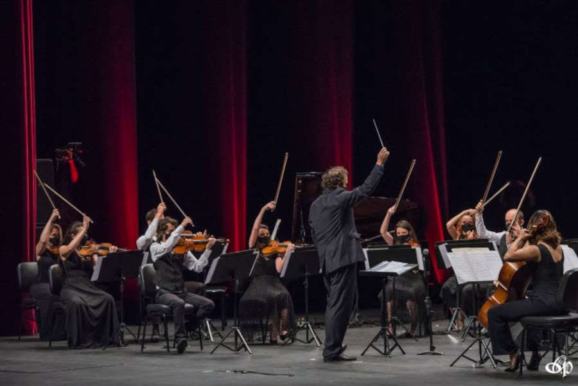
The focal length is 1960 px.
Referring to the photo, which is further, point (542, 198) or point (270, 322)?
point (542, 198)

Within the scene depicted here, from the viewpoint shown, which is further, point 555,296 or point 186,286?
point 186,286

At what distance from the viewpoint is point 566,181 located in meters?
27.7

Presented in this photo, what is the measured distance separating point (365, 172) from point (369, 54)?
1.75 meters

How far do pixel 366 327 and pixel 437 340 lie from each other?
2770 mm

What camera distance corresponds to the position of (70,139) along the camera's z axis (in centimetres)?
2254

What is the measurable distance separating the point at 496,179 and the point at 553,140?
101 cm

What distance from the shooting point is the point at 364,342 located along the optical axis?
18.3 meters

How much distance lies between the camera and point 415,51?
91.4ft

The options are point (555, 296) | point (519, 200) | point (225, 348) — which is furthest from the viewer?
point (519, 200)

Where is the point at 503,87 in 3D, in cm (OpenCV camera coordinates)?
(308, -152, 2816)

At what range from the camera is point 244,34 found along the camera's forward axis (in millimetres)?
24495

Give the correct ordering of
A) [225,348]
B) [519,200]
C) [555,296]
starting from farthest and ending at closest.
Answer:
[519,200], [225,348], [555,296]

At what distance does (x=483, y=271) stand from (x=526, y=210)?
11.7m

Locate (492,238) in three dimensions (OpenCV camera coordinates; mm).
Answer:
(2114, 474, 20374)

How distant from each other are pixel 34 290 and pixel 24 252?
76 centimetres

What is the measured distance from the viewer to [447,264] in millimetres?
18511

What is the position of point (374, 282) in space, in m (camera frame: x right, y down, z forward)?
(1.10, 1.16, 25.27)

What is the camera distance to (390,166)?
28.3 m

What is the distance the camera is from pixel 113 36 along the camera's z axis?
72.6 feet

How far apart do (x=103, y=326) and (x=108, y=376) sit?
444cm

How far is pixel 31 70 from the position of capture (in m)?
20.5

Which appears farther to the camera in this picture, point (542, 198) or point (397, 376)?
point (542, 198)
